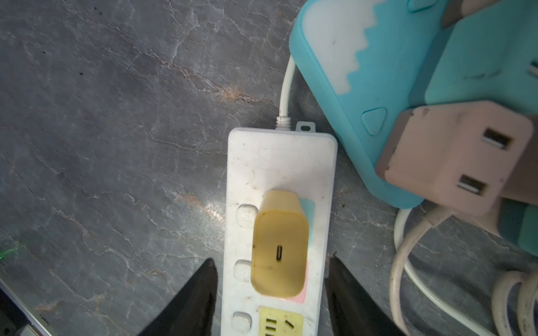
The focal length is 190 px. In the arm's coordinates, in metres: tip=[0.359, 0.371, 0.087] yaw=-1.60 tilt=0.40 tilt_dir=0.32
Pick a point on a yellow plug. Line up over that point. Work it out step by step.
Yellow plug: pixel (279, 244)
Where the gripper would land: (270, 266)
Gap right in the image ~ 0.005 m
Gap up in the image ~ 0.012 m
Image right, in the arm's axes = (cos(yaw), sin(yaw)) = (cos(-1.60), sin(-1.60)) = (-0.029, -1.000)
Image up, in the arm's axes = (-sin(yaw), cos(yaw)) = (1.000, -0.029)
Move = gap right * image right + gap up * image up = 0.005 * (-0.029, -1.000) + 0.012 * (1.000, -0.029) = (0.012, -0.005) m
Goal = tip + move = (0.359, 0.371) + (0.012, -0.005) = (0.371, 0.366) m
Length of the move = sqrt(0.012**2 + (-0.005)**2) = 0.013 m
Already lined up (within 0.02 m)? 0.013 < 0.02, so yes
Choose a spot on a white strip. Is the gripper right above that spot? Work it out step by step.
White strip: pixel (281, 157)
Where the gripper would land: (270, 266)
Gap right in the image ~ 0.002 m
Gap up in the image ~ 0.052 m
Image right, in the arm's axes = (cos(yaw), sin(yaw)) = (cos(-1.60), sin(-1.60)) = (-0.029, -1.000)
Image up, in the arm's axes = (-sin(yaw), cos(yaw)) = (1.000, -0.029)
Move = gap right * image right + gap up * image up = 0.002 * (-0.029, -1.000) + 0.052 * (1.000, -0.029) = (0.052, -0.004) m
Goal = tip + move = (0.359, 0.371) + (0.052, -0.004) = (0.411, 0.367) m
Length of the move = sqrt(0.052**2 + (-0.004)**2) = 0.052 m
Lined up (within 0.02 m)? 0.052 >= 0.02, so no
